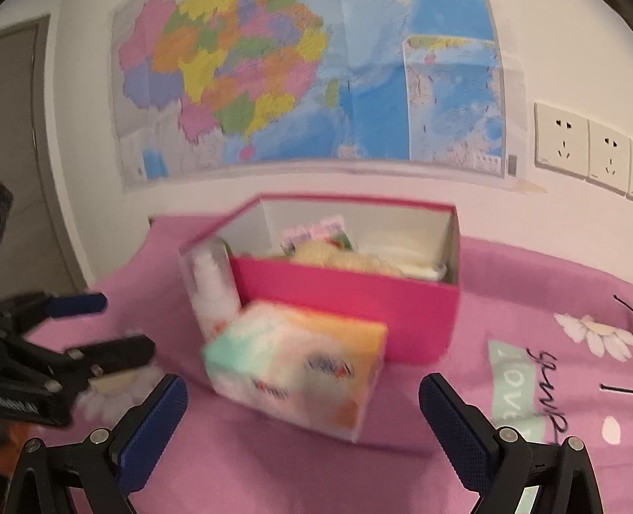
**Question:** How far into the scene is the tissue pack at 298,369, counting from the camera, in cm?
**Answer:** around 17.5 cm

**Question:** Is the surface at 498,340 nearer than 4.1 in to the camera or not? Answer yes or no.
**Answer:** no

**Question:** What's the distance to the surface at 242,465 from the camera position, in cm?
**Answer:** around 15.6 cm

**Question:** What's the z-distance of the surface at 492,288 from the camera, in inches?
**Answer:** around 12.6 in

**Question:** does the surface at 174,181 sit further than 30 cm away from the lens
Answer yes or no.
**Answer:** yes

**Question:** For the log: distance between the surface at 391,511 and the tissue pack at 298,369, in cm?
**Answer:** around 11.9 cm

